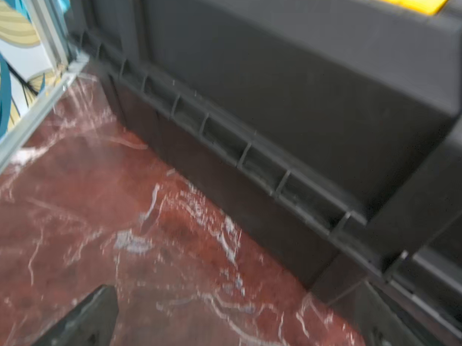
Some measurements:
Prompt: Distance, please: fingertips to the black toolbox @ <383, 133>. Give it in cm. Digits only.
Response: 7.9

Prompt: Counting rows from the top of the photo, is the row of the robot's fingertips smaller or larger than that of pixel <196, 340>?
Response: smaller

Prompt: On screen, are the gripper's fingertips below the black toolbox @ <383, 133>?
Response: yes

